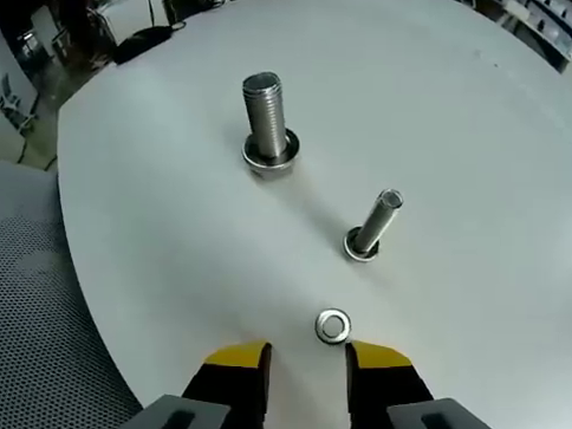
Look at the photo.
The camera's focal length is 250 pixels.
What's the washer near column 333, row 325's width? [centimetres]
1.9cm

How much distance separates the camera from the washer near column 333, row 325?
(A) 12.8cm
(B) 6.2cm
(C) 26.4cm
A

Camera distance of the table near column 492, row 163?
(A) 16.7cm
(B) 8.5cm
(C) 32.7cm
A

